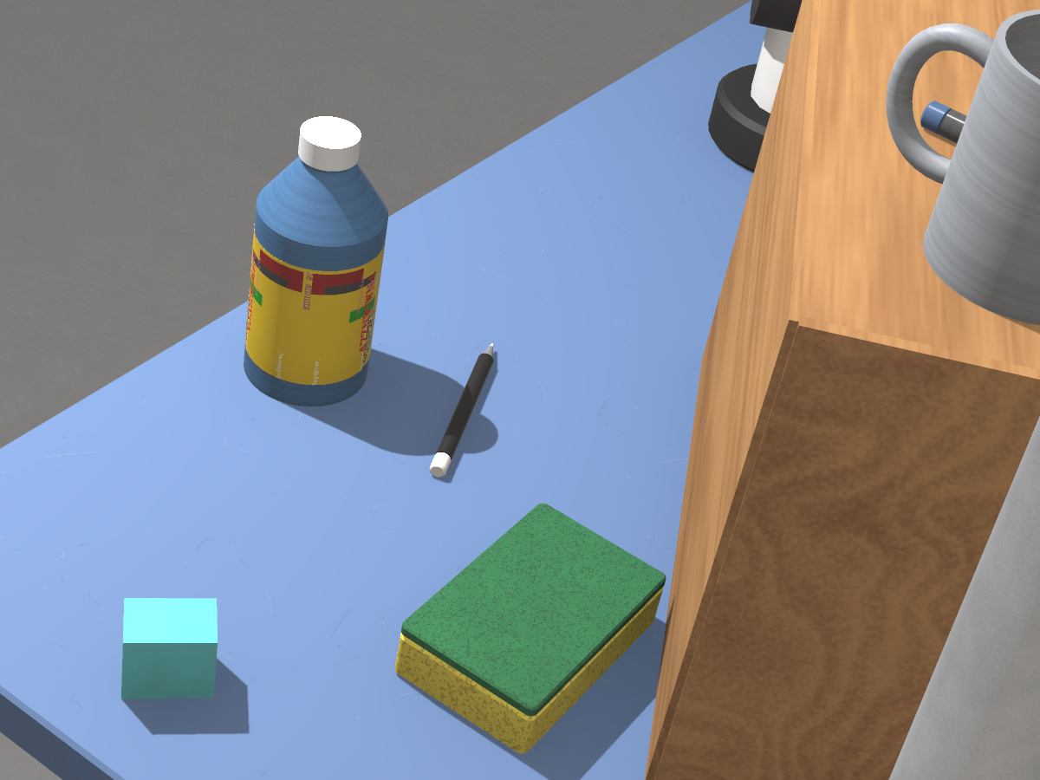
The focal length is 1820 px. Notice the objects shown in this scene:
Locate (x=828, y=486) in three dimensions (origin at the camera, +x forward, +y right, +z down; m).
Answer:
(0.679, 0.115, 0.036)

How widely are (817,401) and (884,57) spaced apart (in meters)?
0.223

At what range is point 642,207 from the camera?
45.92 inches

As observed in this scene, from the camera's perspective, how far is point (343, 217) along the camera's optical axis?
90.0 cm

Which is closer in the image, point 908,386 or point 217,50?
point 908,386

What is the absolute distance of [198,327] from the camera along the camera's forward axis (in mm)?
2365

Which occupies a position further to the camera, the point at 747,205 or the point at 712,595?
the point at 747,205

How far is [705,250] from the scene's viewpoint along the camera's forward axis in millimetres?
1139

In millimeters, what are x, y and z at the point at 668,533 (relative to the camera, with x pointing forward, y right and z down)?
(930, 76, 73)

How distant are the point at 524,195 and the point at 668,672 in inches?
17.13

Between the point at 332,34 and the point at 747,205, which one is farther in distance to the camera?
the point at 332,34

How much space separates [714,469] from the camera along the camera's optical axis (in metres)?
0.803

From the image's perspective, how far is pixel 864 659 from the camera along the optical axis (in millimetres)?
729

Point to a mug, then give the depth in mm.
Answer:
[984, 166], 645 mm

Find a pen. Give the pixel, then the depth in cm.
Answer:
[462, 413], 96.4 cm

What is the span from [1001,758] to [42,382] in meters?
1.825

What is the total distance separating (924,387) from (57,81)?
7.678 ft

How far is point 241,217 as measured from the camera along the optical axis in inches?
101.32

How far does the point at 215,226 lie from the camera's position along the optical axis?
2546 millimetres
